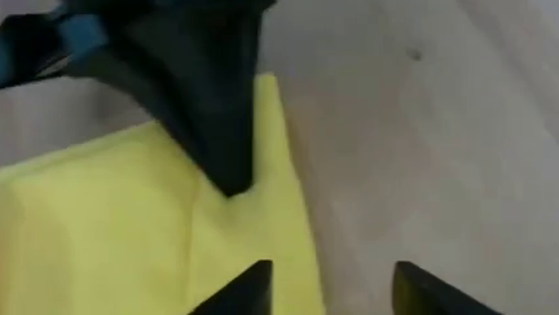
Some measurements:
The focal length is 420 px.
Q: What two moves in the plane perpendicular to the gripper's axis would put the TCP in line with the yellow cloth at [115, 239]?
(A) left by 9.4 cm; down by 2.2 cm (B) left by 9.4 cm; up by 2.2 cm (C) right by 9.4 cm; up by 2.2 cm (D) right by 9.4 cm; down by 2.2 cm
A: A
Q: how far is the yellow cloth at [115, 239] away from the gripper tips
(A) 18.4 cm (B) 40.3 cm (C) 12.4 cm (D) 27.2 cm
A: C
